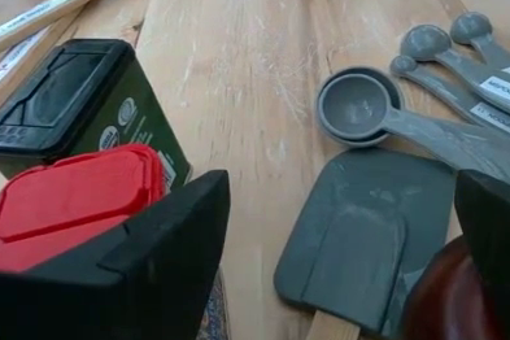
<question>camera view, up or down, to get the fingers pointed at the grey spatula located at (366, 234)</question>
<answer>down</answer>
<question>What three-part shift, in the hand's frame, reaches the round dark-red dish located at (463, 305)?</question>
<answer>right by 0.026m, then down by 0.018m, then back by 0.019m</answer>
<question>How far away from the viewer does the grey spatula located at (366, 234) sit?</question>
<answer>roughly 0.178m</answer>
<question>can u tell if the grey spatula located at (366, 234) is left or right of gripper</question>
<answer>right</answer>
